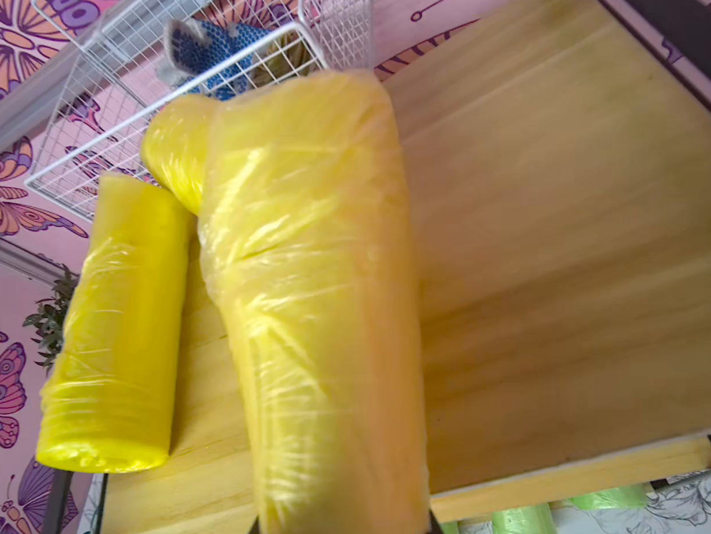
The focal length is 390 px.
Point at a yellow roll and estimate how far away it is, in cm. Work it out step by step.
Location: (113, 380)
Endpoints: (99, 472), (131, 177)
Apparent span = √((131 - 99)² + (472 - 177)²) = 297 px
Physical span ≈ 13.8 cm
Distance from the camera = focal length × physical span / apparent span = 390 × 13.8 / 297 = 18.1 cm
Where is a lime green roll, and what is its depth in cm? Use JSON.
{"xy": [524, 529], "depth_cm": 35.1}
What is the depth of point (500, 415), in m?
0.12
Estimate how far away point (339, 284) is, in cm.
7.5
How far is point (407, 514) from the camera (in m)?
0.07
